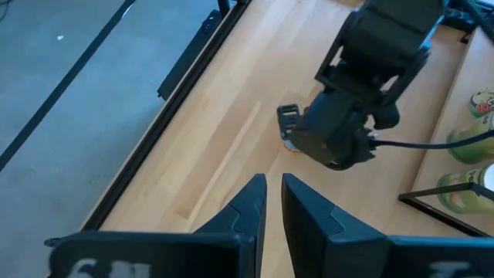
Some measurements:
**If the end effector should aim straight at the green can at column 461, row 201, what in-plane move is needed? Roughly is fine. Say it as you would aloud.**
right by three hundred fourteen millimetres, down by one hundred sixty millimetres

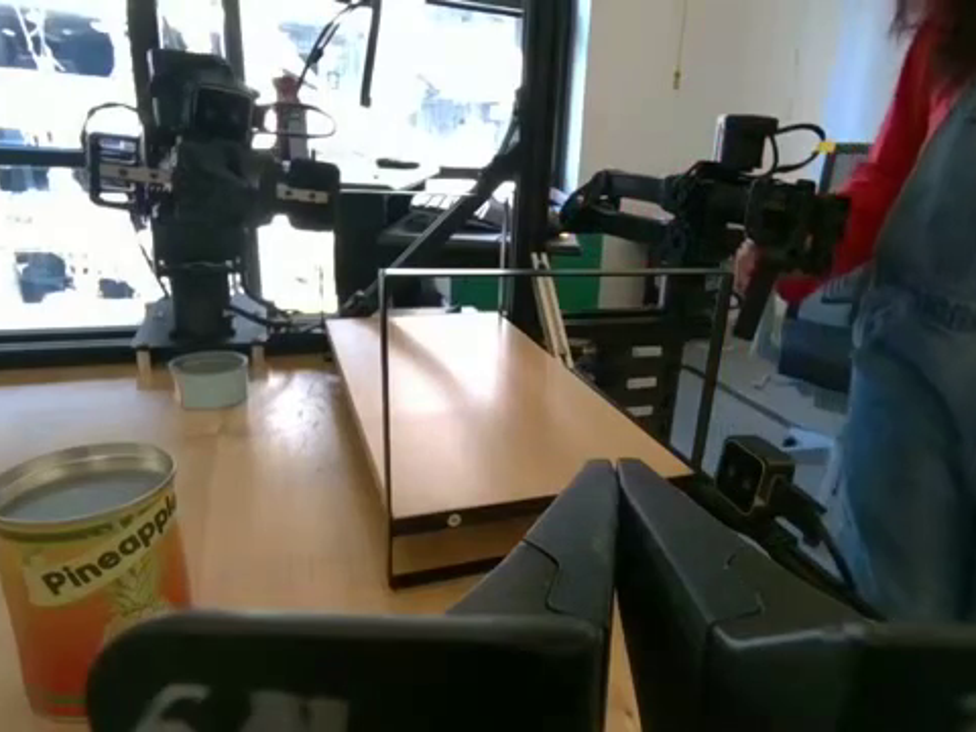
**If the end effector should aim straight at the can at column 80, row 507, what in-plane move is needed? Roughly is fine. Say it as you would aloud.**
left by two hundred one millimetres, down by eighty-seven millimetres

